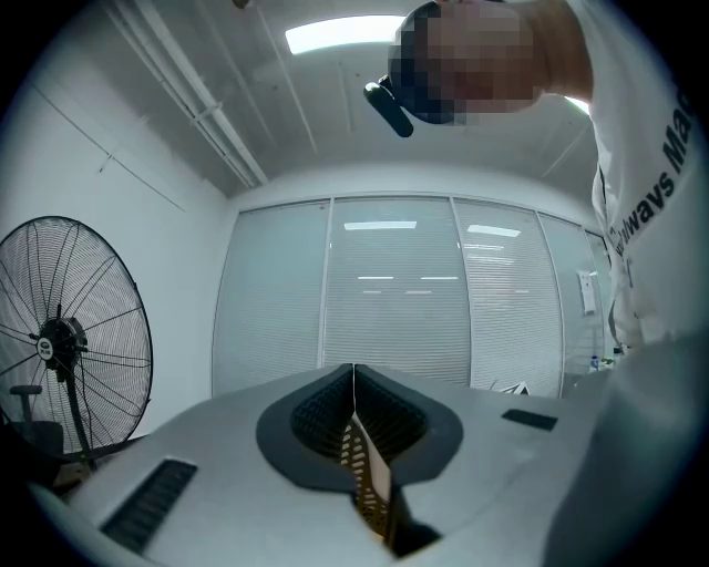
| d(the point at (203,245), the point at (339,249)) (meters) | 1.5 |
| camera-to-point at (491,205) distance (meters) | 1.3 |
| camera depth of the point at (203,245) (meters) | 1.4 |
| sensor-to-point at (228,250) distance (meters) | 1.5 |
